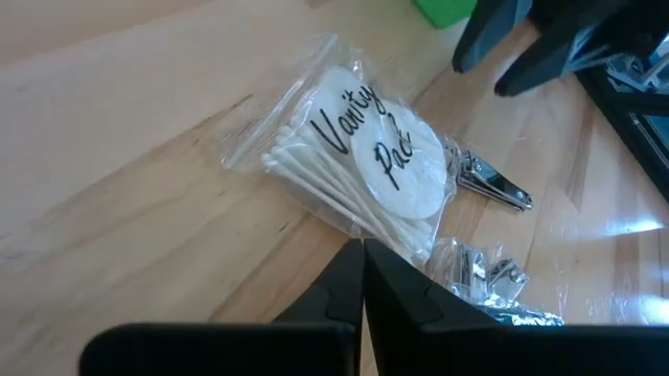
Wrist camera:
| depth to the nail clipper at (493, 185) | 8.3 inches |
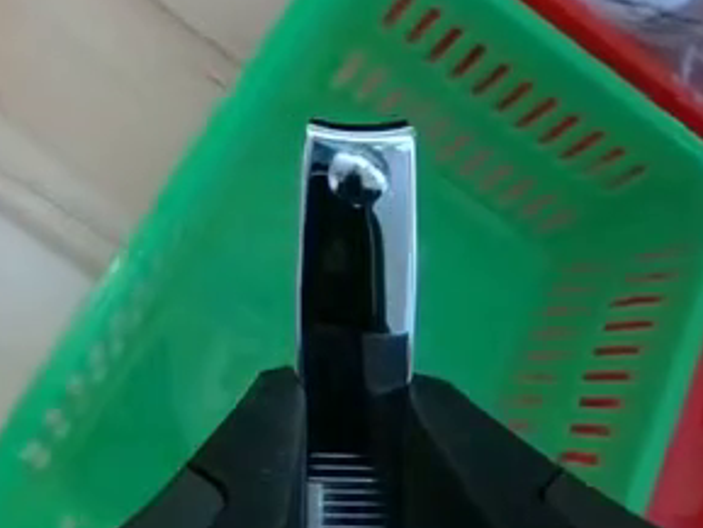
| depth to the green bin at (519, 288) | 9.0 inches |
